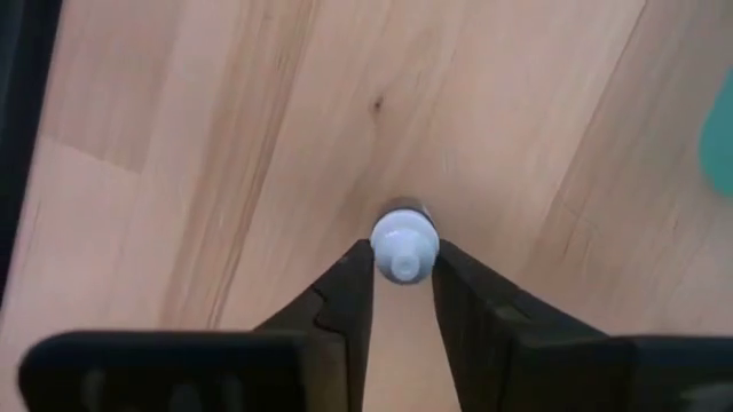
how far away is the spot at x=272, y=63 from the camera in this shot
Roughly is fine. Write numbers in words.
thirteen centimetres
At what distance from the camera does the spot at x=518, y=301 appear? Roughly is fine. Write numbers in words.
seven centimetres
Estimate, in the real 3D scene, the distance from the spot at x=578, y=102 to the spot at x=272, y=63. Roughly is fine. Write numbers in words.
ten centimetres
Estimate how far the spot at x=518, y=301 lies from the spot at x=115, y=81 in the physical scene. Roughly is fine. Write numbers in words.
fifteen centimetres
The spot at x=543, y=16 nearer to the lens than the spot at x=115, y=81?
yes
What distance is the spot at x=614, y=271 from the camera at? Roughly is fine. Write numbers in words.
twelve centimetres
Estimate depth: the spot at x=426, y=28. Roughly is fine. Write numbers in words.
twelve centimetres
